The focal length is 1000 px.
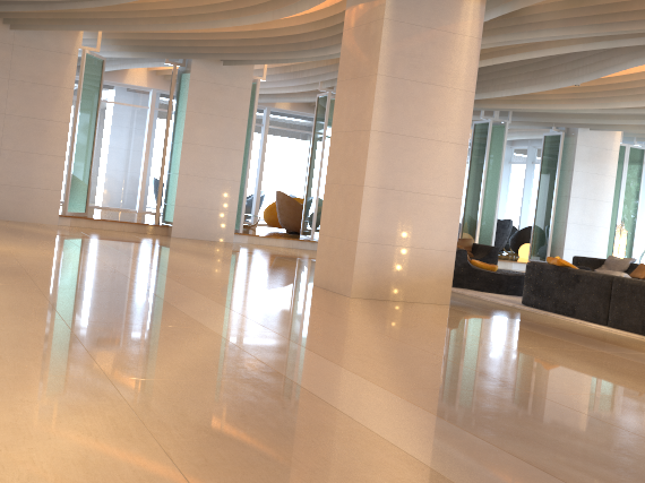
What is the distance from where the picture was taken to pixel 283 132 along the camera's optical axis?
94.5ft

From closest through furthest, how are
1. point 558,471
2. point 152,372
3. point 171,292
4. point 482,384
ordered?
point 558,471 < point 152,372 < point 482,384 < point 171,292

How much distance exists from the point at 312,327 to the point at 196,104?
41.7 feet

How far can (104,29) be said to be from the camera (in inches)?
696

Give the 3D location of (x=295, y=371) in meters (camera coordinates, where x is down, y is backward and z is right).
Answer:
(0.76, -5.95, -0.15)

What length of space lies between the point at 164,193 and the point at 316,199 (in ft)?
10.2

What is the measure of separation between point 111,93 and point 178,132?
731cm

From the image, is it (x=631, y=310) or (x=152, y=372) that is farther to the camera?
(x=631, y=310)

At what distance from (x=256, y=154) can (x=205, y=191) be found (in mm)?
8398

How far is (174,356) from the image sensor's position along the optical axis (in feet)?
19.8

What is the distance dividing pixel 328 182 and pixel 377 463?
8.35 meters

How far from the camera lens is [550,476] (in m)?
4.03

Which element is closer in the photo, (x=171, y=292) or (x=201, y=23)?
(x=171, y=292)

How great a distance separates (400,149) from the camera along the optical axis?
11255 mm

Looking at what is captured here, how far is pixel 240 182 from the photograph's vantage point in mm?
21241

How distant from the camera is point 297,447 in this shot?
4130mm

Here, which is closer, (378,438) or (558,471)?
(558,471)

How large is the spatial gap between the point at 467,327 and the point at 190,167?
11717mm

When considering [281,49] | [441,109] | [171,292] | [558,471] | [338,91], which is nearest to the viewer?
[558,471]

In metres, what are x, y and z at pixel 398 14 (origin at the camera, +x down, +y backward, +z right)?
(-2.54, -11.13, 0.85)

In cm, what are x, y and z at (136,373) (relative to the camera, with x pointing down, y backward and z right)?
(69, -538, -96)

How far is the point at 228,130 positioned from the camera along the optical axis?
20.4m

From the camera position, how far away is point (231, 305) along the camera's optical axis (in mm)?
9064
